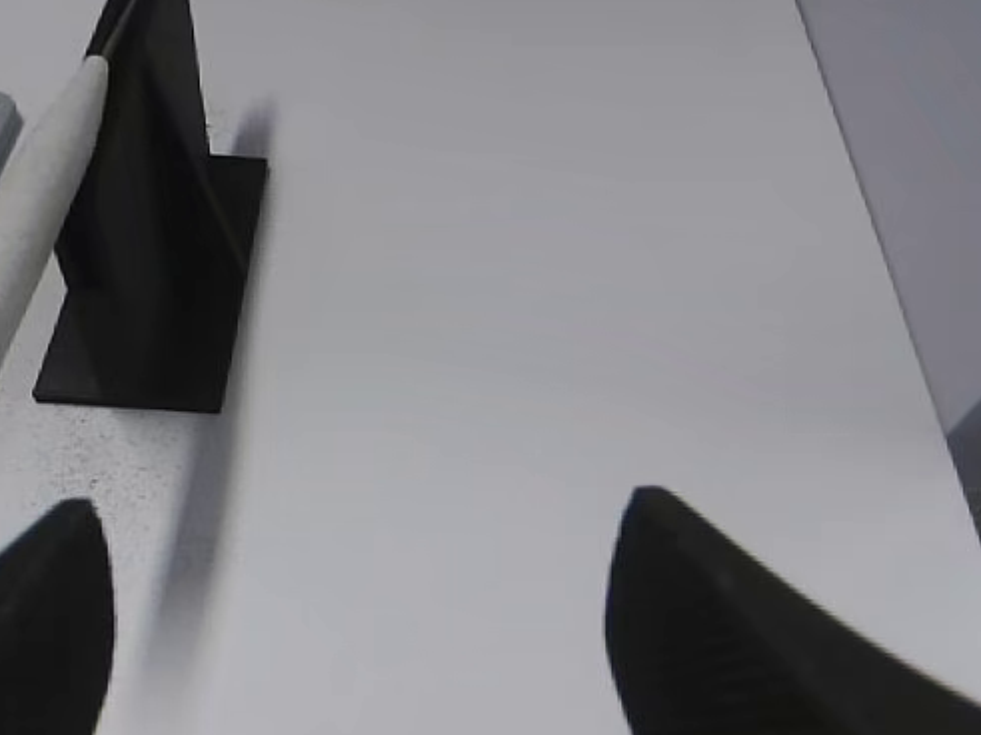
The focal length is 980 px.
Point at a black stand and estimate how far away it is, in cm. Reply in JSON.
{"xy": [154, 248], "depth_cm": 38.8}
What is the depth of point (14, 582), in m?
0.095
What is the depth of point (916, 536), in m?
0.378
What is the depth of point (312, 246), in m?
0.460
